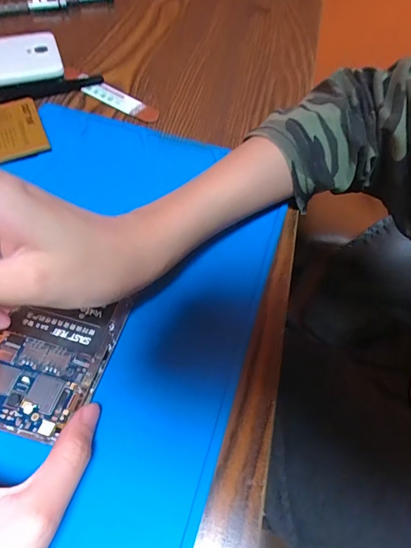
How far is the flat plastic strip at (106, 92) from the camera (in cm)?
36.9
